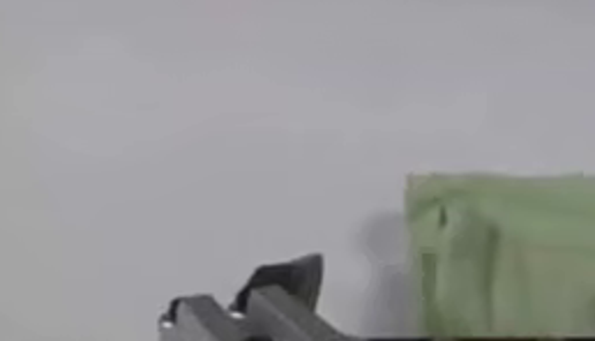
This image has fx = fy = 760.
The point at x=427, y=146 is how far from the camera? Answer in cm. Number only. 34.3
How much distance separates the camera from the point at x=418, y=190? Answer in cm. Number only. 31.3
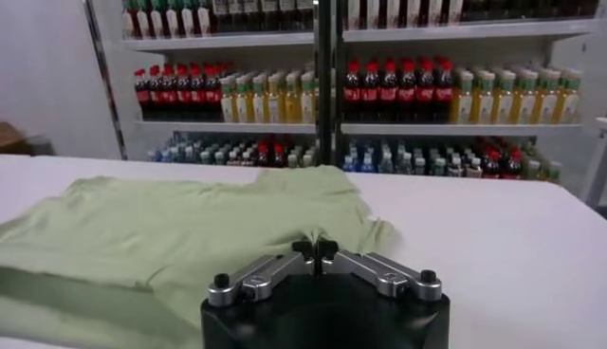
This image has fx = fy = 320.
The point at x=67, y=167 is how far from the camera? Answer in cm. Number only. 70.4
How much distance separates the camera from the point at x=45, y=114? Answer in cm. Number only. 235.7
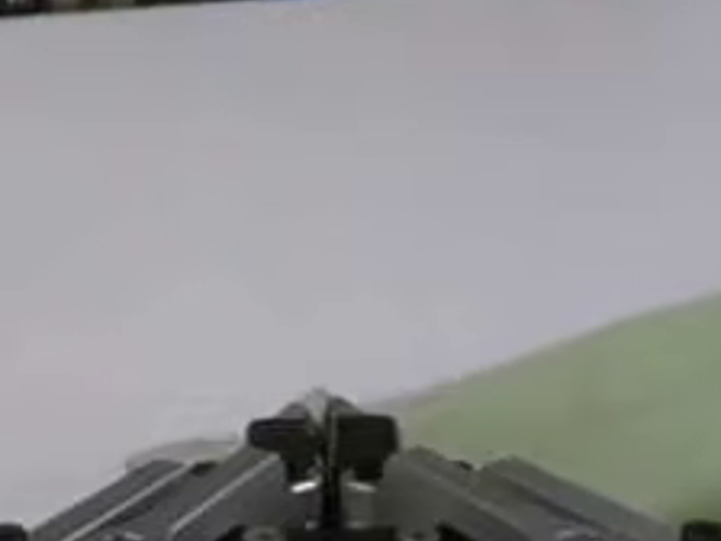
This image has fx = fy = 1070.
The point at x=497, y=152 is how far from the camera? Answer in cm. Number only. 45.1
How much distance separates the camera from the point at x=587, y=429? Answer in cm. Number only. 30.2
